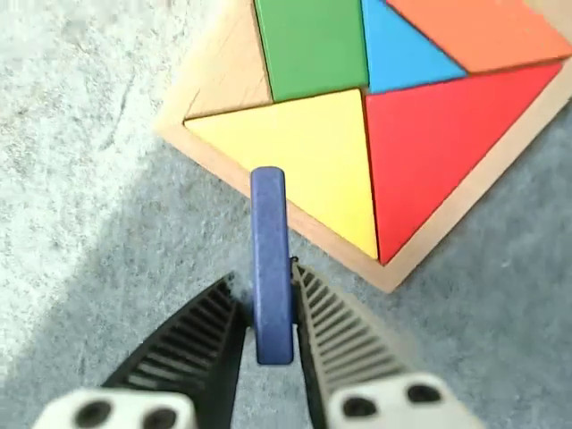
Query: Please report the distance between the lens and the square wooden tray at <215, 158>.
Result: It's 161 mm away.
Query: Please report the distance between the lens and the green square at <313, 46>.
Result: It's 142 mm away.
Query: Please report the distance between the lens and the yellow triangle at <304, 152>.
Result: It's 157 mm away.
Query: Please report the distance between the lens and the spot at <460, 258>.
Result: It's 178 mm away.
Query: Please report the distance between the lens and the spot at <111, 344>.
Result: It's 212 mm away.
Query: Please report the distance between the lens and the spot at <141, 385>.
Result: It's 80 mm away.
